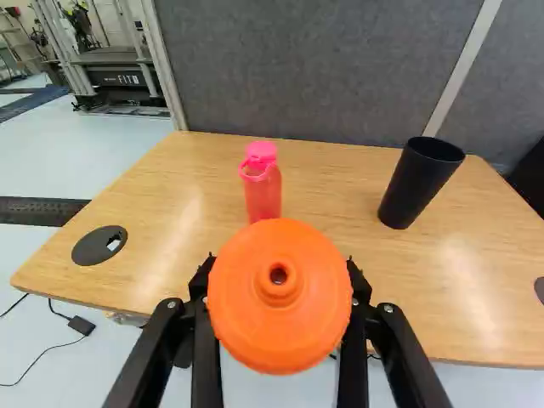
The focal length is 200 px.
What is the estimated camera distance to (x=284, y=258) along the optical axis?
87mm

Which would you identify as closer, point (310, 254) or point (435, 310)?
point (310, 254)

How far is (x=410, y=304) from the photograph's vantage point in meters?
0.316

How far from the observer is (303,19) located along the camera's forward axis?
1.690ft

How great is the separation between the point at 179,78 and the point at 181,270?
624 mm

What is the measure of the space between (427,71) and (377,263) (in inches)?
22.42

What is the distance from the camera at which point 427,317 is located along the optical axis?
303mm

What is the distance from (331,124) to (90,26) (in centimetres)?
750.2

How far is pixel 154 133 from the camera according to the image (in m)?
2.260

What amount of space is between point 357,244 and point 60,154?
9.300 feet

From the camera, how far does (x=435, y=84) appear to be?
571 millimetres

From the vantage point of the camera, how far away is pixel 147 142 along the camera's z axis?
2.119 m

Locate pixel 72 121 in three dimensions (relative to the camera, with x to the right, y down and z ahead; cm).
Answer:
(-259.4, -113.0, 248.8)

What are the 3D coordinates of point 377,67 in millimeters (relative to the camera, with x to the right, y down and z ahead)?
(279, -406, 565)

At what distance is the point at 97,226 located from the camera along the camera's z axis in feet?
1.354

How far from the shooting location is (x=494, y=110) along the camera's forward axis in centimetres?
59.4

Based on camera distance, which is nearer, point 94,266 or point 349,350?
point 349,350

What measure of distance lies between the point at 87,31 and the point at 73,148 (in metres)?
5.117

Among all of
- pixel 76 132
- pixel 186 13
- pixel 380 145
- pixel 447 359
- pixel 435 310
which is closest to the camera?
pixel 447 359

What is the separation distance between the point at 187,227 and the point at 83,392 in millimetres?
913

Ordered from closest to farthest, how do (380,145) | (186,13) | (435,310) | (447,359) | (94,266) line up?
(447,359) < (435,310) < (94,266) < (186,13) < (380,145)

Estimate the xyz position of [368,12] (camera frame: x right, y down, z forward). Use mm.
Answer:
(222, -494, 490)

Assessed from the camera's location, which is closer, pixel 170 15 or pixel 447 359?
pixel 447 359
